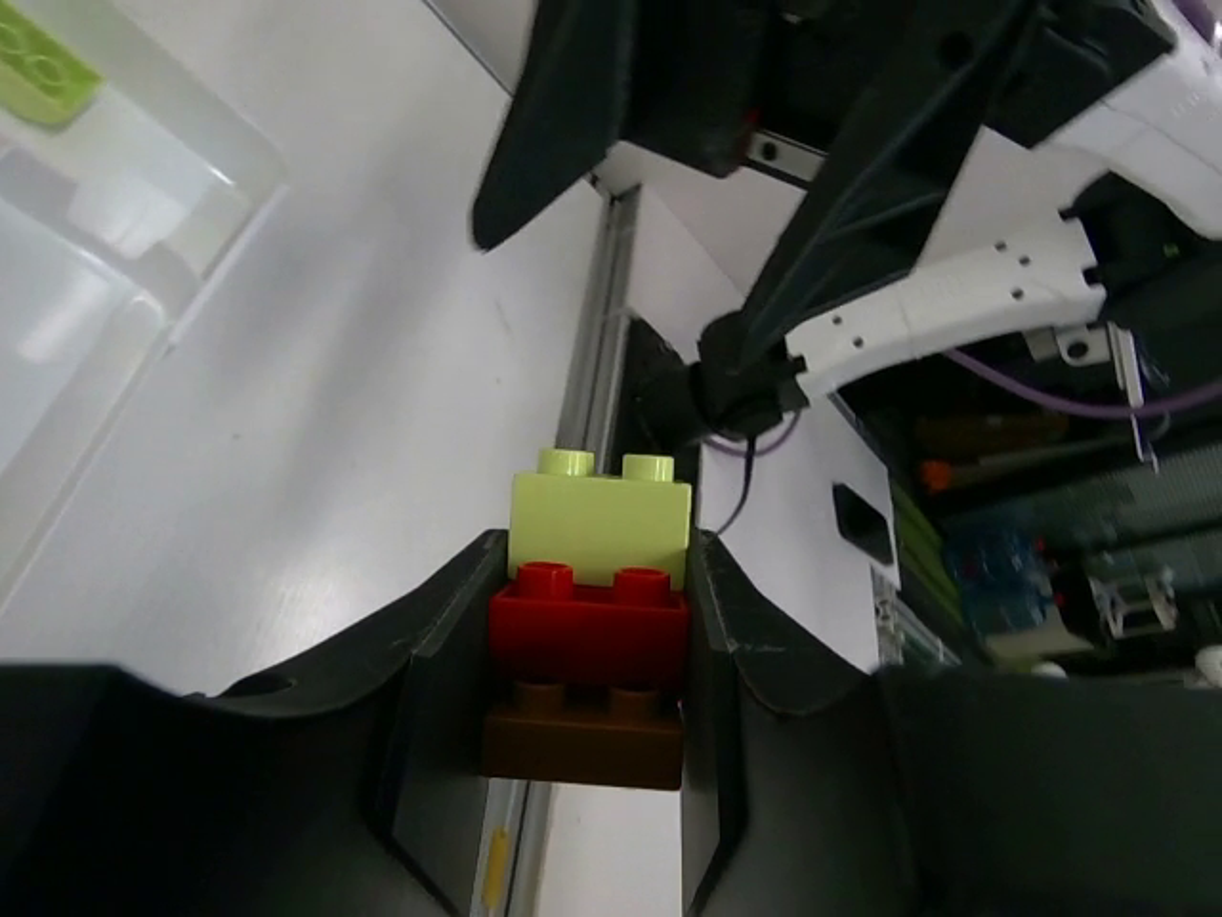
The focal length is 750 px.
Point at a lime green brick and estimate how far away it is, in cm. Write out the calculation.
Position in the image: (583, 520)
Endpoints: (512, 513), (688, 525)
Size in pixels = sqrt((688 - 512)**2 + (525 - 513)**2) = 176 px
True size ~ 3.1 cm
Depth = focal length * true size / size in pixels = 750 * 3.1 / 176 = 13.2 cm
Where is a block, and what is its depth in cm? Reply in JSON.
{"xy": [562, 631], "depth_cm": 11.9}
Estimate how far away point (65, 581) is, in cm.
28.3
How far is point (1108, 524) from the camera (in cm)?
435.6
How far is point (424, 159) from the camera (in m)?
0.531
